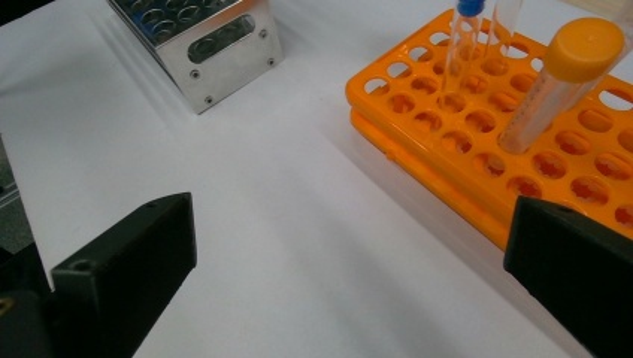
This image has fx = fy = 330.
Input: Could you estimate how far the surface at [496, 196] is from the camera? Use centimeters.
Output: 17.4 centimeters.
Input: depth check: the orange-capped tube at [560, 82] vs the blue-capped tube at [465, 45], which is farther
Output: The blue-capped tube.
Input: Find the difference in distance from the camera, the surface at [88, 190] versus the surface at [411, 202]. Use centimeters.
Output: 4.7 centimeters.
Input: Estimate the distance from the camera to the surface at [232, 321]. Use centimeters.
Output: 20.7 centimeters.
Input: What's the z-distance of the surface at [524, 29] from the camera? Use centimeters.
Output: 30.1 centimeters.
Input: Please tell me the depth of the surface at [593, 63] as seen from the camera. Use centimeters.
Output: 11.1 centimeters.
